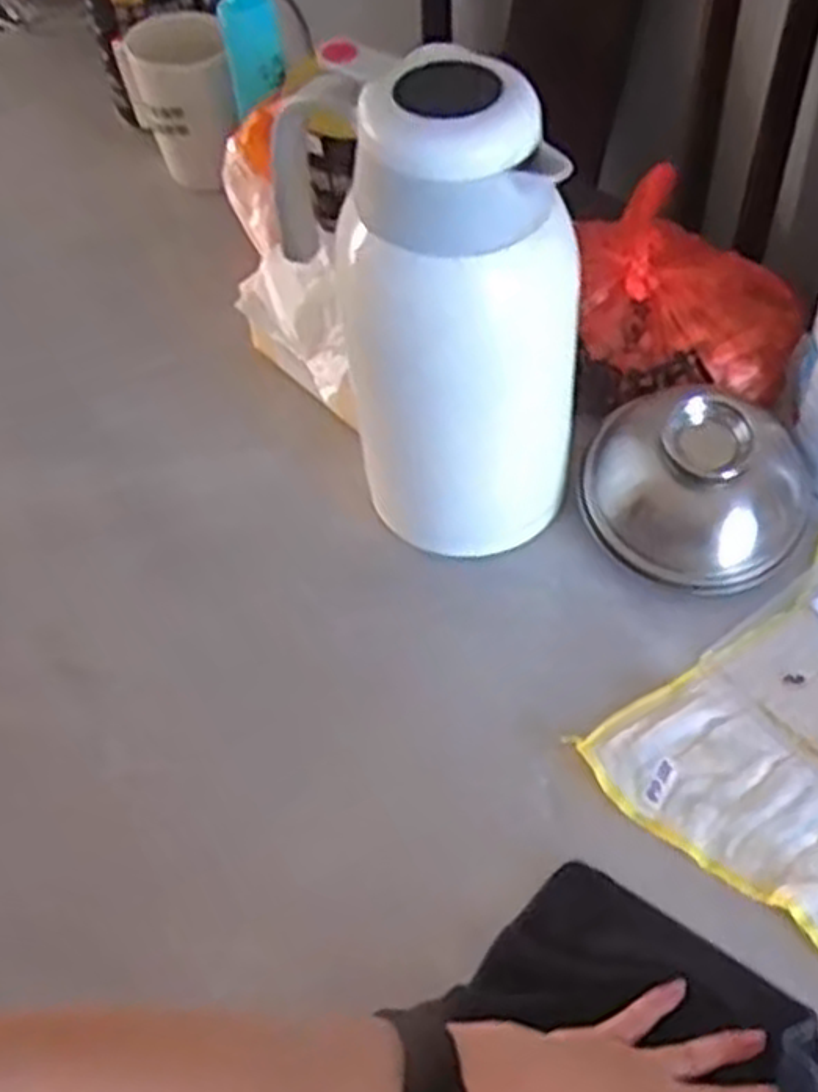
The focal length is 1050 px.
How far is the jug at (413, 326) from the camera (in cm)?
61.5
